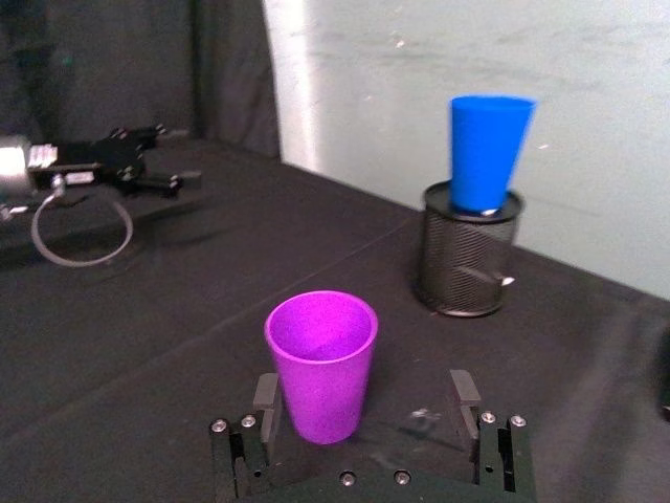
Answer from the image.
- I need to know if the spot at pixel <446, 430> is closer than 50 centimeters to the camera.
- yes
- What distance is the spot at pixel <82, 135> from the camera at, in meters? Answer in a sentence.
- Seen from the camera, the spot at pixel <82, 135> lies at a depth of 0.773 meters.
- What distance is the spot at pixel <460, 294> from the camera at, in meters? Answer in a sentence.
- Measured from the camera, the spot at pixel <460, 294> is 0.358 meters away.
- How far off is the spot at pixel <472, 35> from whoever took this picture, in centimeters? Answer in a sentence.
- The spot at pixel <472, 35> is at a depth of 69.6 centimeters.
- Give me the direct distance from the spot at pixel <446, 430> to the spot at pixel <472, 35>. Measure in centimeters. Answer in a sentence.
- The spot at pixel <472, 35> lies at a distance from the spot at pixel <446, 430> of about 66.7 centimeters.
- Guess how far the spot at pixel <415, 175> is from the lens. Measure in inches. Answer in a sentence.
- The camera sees the spot at pixel <415, 175> at a depth of 35.4 inches.
